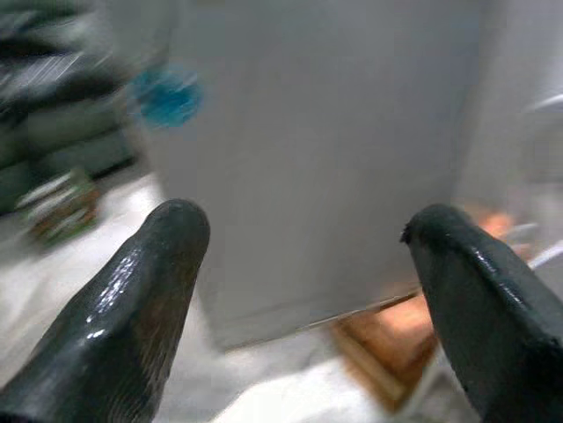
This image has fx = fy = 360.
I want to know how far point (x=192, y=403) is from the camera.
85.5 cm
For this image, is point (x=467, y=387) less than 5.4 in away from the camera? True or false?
true
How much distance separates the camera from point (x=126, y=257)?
6.7 cm
